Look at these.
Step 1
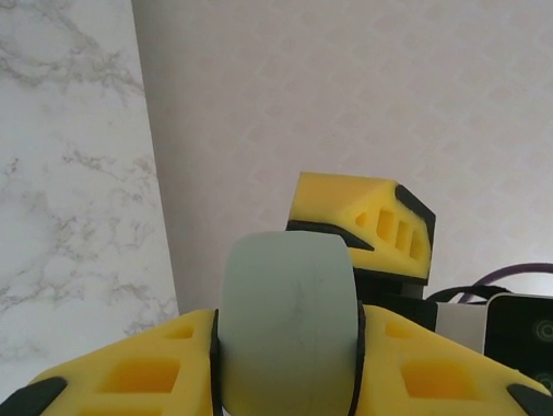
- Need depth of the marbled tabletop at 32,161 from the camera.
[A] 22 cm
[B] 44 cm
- B
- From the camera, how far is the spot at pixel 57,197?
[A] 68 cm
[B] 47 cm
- B
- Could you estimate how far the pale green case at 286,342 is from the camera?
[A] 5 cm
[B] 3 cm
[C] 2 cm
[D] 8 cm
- D
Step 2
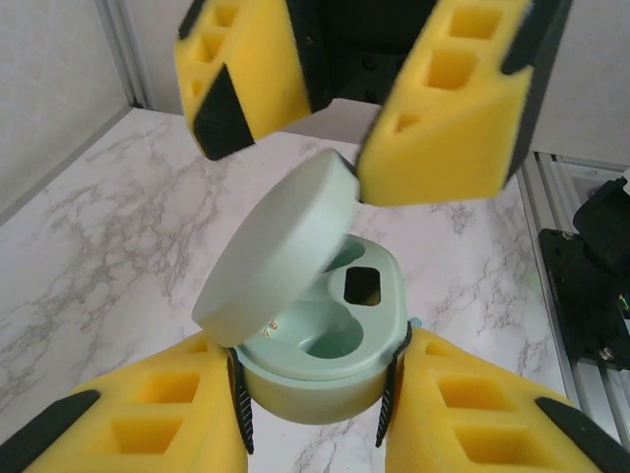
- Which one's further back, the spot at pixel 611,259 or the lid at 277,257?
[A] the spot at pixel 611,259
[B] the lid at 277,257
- A
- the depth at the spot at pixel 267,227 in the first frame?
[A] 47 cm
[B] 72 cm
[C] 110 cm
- B
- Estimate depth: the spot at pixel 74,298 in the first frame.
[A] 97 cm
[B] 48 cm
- B
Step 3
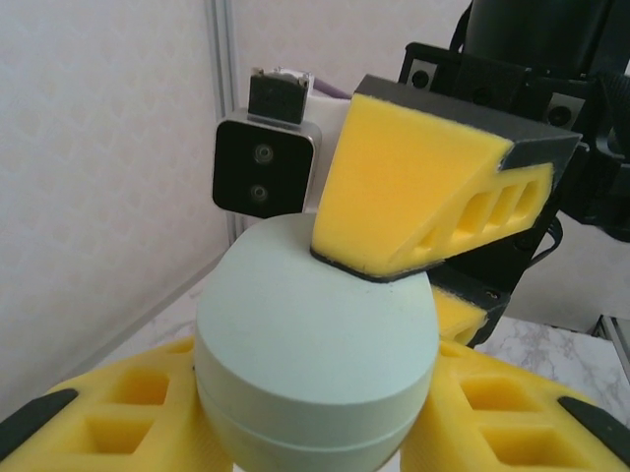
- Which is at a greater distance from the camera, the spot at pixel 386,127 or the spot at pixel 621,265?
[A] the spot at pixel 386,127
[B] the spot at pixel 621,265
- B
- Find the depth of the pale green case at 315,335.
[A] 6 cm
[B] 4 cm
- A
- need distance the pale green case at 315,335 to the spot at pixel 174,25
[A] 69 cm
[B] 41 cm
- A
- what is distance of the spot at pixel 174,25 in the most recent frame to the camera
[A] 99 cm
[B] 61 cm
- B
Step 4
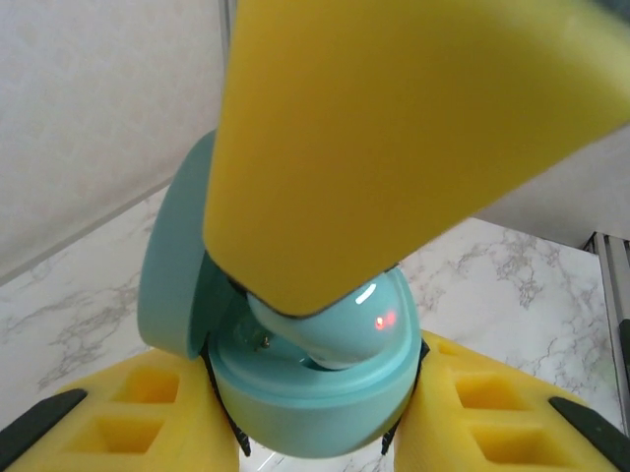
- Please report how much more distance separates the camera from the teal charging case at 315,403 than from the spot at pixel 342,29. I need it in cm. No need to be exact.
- 3 cm
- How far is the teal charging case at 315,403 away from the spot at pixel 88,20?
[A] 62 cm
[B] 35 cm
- A
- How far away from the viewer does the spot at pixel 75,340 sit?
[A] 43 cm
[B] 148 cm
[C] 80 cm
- A
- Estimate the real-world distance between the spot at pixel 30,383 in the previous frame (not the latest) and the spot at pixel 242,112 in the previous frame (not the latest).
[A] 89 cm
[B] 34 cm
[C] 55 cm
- C
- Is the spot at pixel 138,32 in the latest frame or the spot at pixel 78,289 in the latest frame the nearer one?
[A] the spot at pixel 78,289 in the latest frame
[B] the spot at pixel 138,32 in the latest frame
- A
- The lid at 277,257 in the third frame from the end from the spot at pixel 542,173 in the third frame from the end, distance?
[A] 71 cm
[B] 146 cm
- A
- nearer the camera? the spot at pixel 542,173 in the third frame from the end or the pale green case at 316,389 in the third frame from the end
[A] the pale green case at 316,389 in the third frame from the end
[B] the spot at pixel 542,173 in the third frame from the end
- A
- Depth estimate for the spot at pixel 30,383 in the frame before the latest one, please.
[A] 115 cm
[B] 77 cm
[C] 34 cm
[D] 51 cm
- D
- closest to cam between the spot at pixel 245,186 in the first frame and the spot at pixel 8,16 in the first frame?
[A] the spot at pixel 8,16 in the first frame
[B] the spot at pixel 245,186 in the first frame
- A
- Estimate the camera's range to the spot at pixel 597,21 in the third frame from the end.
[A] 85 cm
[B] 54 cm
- B
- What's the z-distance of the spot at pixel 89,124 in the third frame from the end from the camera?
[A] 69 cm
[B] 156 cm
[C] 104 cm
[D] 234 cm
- A
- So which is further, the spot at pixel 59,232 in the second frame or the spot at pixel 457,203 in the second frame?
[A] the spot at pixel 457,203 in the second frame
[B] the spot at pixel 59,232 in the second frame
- A
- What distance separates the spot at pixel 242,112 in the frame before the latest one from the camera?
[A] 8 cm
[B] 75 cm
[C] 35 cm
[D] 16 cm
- D
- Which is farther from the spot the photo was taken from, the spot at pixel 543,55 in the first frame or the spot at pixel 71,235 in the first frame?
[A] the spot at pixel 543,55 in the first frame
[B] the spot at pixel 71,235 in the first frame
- A
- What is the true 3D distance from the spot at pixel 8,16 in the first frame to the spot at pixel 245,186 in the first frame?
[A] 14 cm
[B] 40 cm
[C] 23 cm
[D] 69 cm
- B
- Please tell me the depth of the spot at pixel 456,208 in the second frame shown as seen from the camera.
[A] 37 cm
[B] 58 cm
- B
